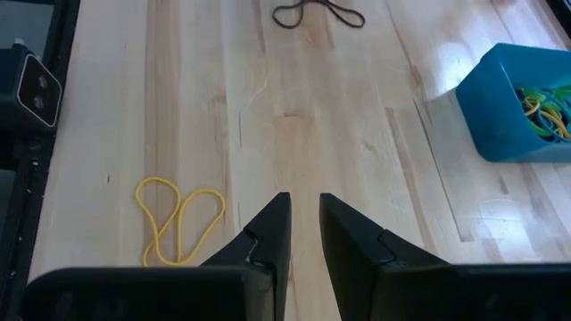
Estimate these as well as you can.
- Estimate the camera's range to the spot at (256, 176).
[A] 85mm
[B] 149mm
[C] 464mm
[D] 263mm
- D
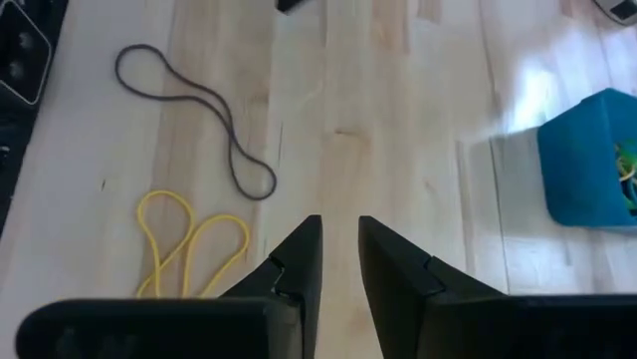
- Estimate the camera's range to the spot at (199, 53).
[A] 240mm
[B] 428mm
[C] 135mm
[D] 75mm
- A
